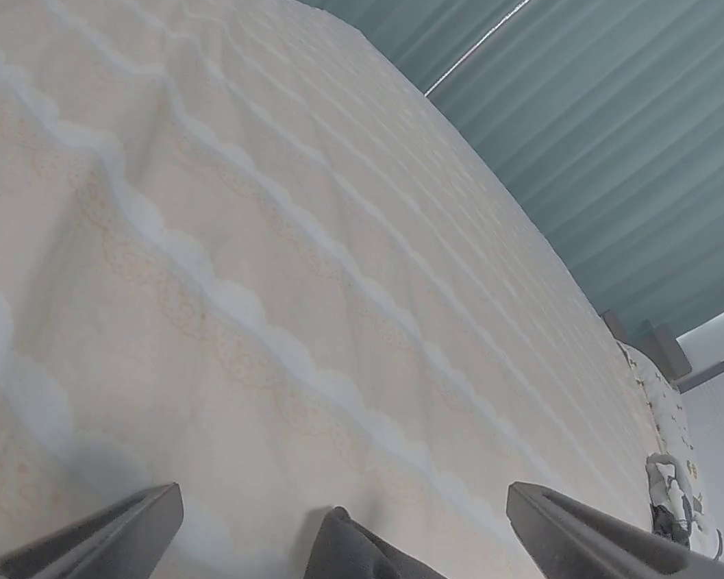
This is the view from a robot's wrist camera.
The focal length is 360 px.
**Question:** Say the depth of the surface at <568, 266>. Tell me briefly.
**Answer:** It's 152.8 cm away.

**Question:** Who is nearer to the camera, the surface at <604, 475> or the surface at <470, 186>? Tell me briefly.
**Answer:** The surface at <604, 475> is nearer the lens.

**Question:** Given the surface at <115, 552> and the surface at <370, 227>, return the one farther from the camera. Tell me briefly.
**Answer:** Probably the surface at <370, 227>.

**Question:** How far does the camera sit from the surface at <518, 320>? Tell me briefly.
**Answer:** Approximately 39.2 cm.

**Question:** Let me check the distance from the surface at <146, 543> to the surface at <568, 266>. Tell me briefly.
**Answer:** My estimate is 178.5 cm.

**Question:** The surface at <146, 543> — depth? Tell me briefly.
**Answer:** It's 6.3 cm away.

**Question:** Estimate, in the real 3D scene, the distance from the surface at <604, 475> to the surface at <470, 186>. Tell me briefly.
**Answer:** Somewhere around 51.0 cm.

